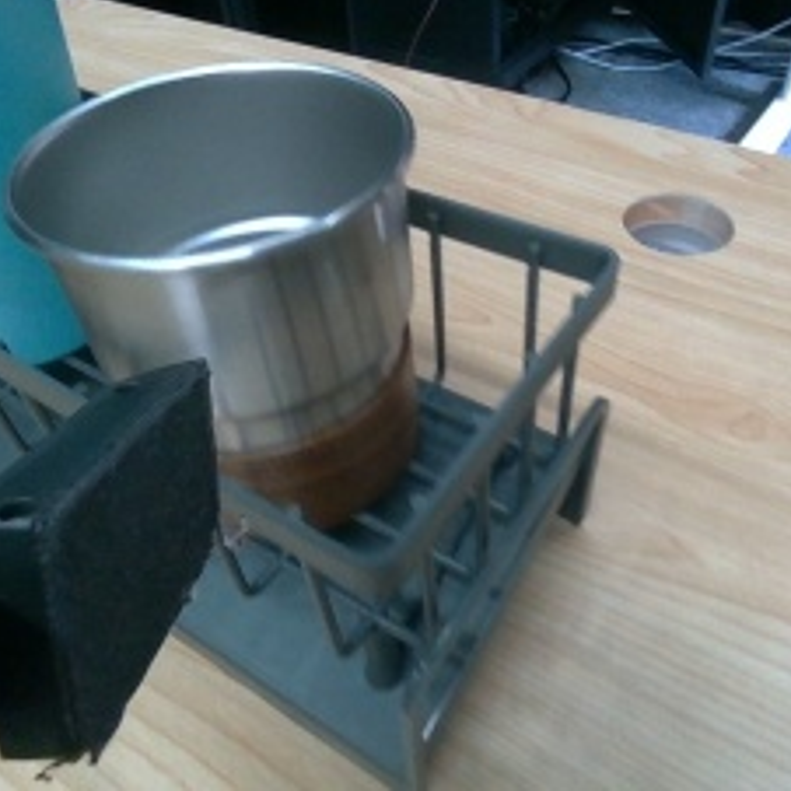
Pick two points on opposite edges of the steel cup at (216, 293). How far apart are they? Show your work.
Physical size ≈ 6.3 cm
Opposite edges: (70, 292), (410, 296)
Size in the image = √((410 - 70)² + (296 - 292)²) = 340 px
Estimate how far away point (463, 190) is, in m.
0.378
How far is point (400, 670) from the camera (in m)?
0.181
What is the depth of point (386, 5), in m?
1.512
